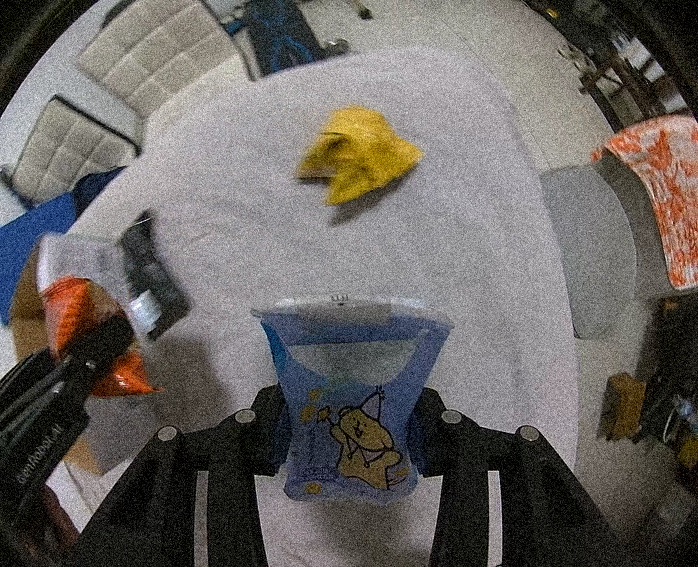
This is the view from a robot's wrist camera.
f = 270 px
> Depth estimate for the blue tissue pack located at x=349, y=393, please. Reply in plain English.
It's 8.8cm away.
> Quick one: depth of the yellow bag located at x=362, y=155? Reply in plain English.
Around 15.4cm.
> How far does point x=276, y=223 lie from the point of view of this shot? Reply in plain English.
That's 20.7cm.
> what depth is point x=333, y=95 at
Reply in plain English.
19.3cm.
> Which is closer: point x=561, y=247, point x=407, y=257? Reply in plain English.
Point x=407, y=257 is nearer.
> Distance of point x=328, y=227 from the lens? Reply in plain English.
Point x=328, y=227 sits about 20.1cm away.
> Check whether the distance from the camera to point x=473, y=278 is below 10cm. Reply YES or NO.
NO
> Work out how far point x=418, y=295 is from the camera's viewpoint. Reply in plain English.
19.5cm or so.
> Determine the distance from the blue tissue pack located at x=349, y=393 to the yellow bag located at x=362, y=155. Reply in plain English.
About 13.9cm apart.
